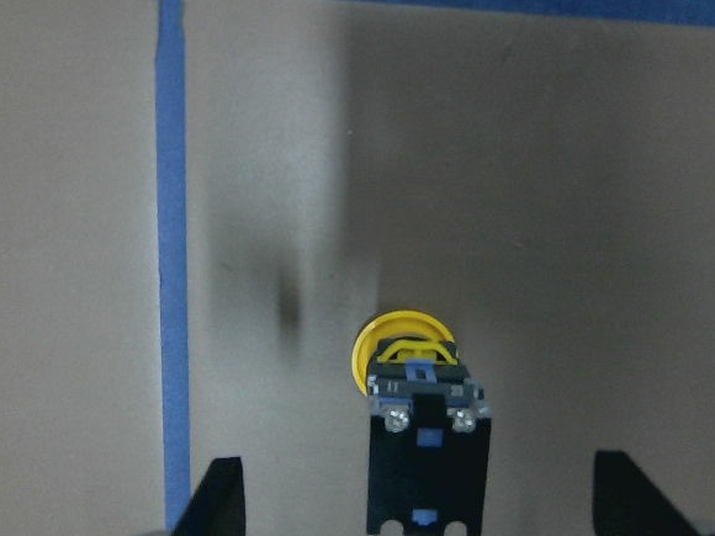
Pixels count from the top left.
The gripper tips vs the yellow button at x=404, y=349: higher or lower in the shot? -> lower
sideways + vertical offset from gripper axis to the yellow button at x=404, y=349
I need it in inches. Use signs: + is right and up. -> (-0.1, 1.1)
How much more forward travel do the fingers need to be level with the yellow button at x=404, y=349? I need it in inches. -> 1.0
